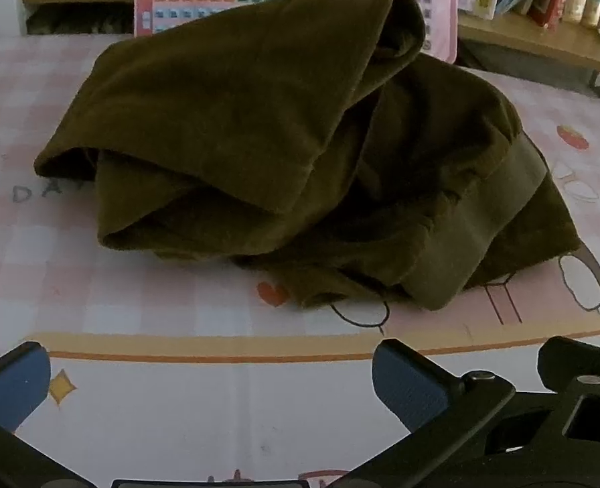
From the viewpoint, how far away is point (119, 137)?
0.684 ft

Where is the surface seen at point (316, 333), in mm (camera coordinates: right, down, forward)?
(8, 42, 236)

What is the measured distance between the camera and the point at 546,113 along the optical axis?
1.489 ft

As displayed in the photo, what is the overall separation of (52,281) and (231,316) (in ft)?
0.299

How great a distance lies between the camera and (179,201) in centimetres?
21.6

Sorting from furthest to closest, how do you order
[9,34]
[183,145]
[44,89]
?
[9,34] → [44,89] → [183,145]

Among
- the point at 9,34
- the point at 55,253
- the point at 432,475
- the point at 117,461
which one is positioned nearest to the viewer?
the point at 432,475

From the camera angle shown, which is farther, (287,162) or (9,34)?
(9,34)

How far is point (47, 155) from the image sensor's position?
237 millimetres

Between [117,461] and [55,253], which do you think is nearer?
[117,461]

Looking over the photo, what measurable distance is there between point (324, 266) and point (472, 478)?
17.8 cm

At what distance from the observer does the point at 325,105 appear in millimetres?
199

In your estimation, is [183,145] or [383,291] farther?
[383,291]

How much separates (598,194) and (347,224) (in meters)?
0.265

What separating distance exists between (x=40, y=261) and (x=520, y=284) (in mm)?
270

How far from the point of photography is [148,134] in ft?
0.678

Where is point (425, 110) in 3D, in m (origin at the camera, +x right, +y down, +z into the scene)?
(0.066, -0.066, 0.246)

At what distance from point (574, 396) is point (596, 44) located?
25.99 inches

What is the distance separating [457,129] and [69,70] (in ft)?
1.022

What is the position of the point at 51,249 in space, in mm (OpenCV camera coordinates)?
(-129, 4, 241)

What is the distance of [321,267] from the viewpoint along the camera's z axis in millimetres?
240

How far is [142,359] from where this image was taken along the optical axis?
0.685 feet

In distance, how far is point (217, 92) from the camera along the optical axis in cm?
20.3
